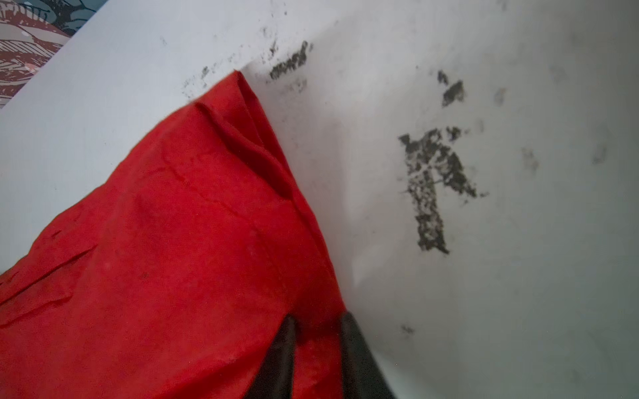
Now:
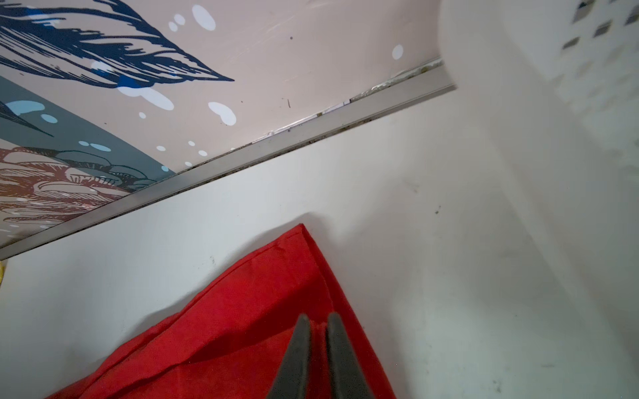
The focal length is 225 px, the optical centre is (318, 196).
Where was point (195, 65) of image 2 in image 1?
out of view
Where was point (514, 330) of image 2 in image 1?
out of view
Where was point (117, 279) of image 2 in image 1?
[71, 108]
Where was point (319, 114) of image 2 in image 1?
out of view
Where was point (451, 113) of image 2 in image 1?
out of view
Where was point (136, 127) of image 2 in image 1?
out of view
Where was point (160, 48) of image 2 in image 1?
out of view
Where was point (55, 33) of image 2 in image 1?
out of view
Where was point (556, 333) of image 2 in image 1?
out of view
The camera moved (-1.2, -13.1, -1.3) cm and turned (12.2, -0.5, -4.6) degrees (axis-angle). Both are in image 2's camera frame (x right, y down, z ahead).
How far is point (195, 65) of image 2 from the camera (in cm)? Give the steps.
Same point in image 1: out of view, so can't triangulate
Depth ≈ 17.7 cm
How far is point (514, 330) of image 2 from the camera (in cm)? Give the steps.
Same point in image 1: out of view, so can't triangulate
Depth ≈ 11.3 cm
